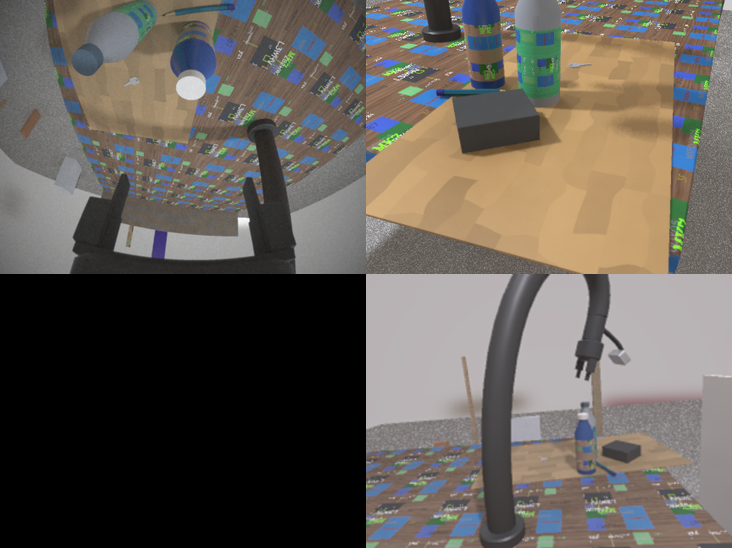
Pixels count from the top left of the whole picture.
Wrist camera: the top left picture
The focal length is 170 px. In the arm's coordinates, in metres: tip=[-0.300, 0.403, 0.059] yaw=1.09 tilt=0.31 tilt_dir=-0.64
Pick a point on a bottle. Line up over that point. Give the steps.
Bottle: at (193, 59)
Where the gripper would land: (193, 86)
Gap right in the image ≈ -0.003 m
Gap up in the image ≈ 0.016 m
Image right, in the arm's axes = (cos(yaw), sin(yaw)) = (cos(1.09), sin(1.09)) = (0.462, 0.887)
Image up, in the arm's axes = (-sin(yaw), cos(yaw)) = (-0.887, 0.462)
Move = gap right × image right + gap up × image up = -0.003 × (0.462, 0.887) + 0.016 × (-0.887, 0.462) = (-0.016, 0.005) m
Target = tip + move = (-0.300, 0.403) + (-0.016, 0.005) = (-0.316, 0.408) m
Distance to move = √((-0.016)² + 0.005²) = 0.017 m
Lined up to begin with (within 0.02 m)? 0.017 < 0.02, so yes
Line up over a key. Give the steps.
Key: at (132, 81)
Where the gripper would land: (193, 86)
Gap right in the image ≈ -0.142 m
Gap up in the image ≈ -0.111 m (as if seen from straight overhead; perspective puts the point's pixel above the landing spot)
Image right, in the arm's axes = (cos(yaw), sin(yaw)) = (cos(1.09), sin(1.09)) = (0.462, 0.887)
Image up, in the arm's axes = (-sin(yaw), cos(yaw)) = (-0.887, 0.462)
Move = gap right × image right + gap up × image up = -0.142 × (0.462, 0.887) + (-0.111) × (-0.887, 0.462) = (0.033, -0.177) m
Target = tip + move = (-0.300, 0.403) + (0.033, -0.177) = (-0.267, 0.226) m
Distance to move = √(0.033² + (-0.177)²) = 0.180 m
Lined up to begin with (within 0.02 m)? 0.180 ≥ 0.02, so no
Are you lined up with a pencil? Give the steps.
Pencil: at (201, 10)
Where the gripper would land: (193, 86)
Gap right in the image ≈ 0.005 m
Gap up in the image ≈ 0.049 m
Image right, in the arm's axes = (cos(yaw), sin(yaw)) = (cos(1.09), sin(1.09)) = (0.462, 0.887)
Image up, in the arm's axes = (-sin(yaw), cos(yaw)) = (-0.887, 0.462)
Move = gap right × image right + gap up × image up = 0.005 × (0.462, 0.887) + 0.049 × (-0.887, 0.462) = (-0.041, 0.027) m
Target = tip + move = (-0.300, 0.403) + (-0.041, 0.027) = (-0.341, 0.430) m
Distance to move = √((-0.041)² + 0.027²) = 0.049 m
Lined up (within 0.02 m)? 0.049 ≥ 0.02, so no
